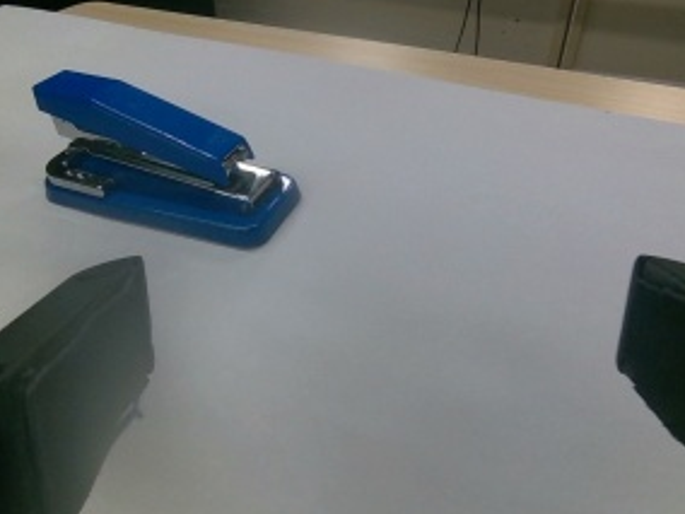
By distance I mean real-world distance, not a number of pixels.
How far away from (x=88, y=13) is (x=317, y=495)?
1.996 ft

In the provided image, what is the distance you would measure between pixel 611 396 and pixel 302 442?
10.3cm

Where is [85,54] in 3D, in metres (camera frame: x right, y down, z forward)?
(-0.213, -0.168, 0.427)

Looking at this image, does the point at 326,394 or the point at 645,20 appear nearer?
the point at 326,394

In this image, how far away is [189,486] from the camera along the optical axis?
160 millimetres

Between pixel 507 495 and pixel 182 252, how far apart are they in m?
0.165

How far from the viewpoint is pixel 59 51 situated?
43.3 cm

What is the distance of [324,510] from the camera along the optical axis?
0.503ft

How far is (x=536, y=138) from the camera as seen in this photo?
298mm

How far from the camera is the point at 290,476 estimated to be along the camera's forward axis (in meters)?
0.161

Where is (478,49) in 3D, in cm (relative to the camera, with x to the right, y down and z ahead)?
(36.7, -56.0, 139.9)

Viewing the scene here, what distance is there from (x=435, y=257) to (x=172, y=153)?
127 millimetres

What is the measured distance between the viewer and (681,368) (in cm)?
7.9

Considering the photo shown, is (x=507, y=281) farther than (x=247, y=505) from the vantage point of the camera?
Yes

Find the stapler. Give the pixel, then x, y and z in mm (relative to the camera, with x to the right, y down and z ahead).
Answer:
(165,158), at (-82, -46, 239)

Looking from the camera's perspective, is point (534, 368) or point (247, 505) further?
point (534, 368)

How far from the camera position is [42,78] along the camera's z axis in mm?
395

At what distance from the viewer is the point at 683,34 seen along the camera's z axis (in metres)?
1.198
